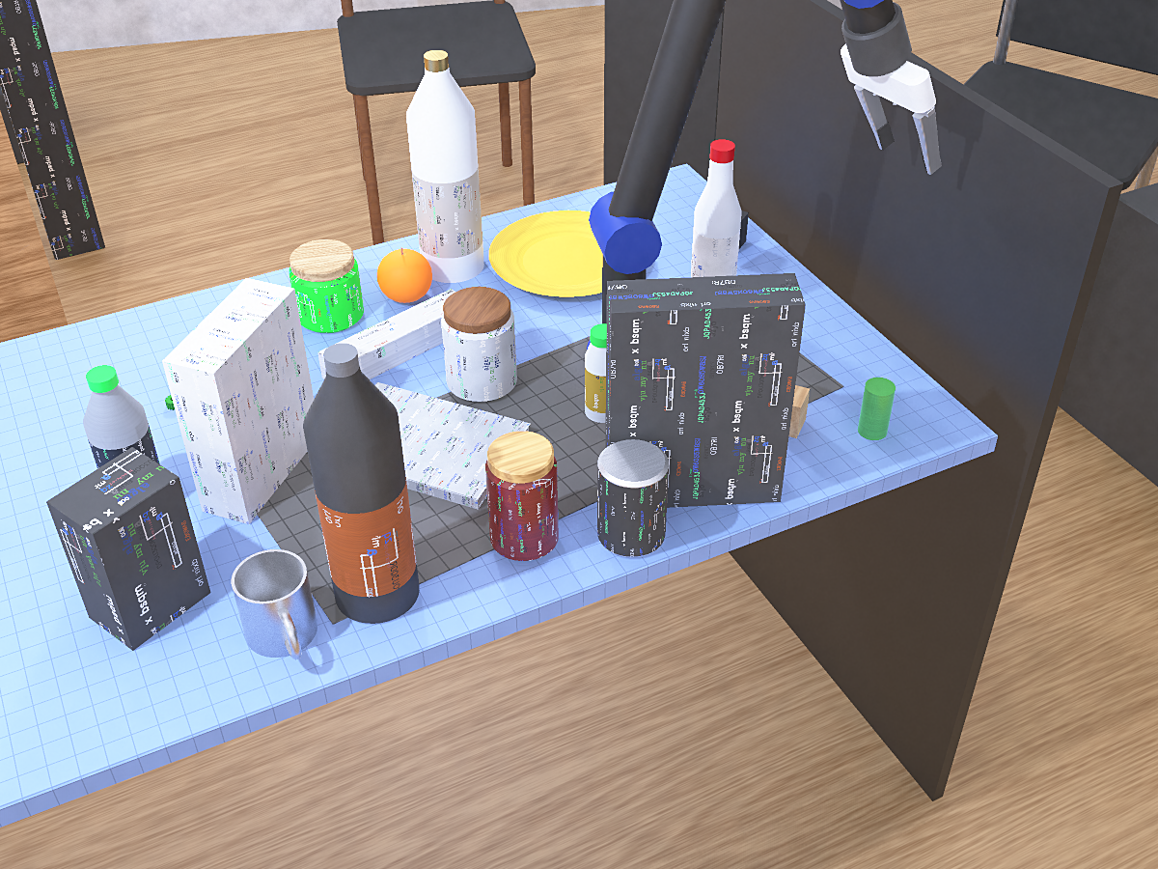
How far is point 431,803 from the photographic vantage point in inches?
82.08

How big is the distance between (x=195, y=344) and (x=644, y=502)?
1.605 ft

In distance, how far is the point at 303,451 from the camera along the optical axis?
1.540 meters

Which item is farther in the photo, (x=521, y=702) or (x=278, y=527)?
(x=521, y=702)

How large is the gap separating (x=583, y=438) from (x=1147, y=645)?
4.272 feet

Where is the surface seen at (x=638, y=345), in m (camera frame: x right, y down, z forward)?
(0.059, -0.089, 1.322)

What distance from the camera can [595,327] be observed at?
1.530 m

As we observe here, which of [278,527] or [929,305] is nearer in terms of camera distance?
[278,527]

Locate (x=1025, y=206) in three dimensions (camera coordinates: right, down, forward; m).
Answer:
(0.504, -0.258, 1.491)

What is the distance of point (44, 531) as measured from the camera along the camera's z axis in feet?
4.768

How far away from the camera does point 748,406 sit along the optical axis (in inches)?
54.49

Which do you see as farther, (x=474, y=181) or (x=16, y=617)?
(x=474, y=181)

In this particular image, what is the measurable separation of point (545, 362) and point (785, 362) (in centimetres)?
41.5

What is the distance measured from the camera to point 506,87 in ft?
11.400

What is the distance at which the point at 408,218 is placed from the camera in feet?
11.231

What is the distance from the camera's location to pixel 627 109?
106.34 inches

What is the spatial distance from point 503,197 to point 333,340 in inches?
73.11
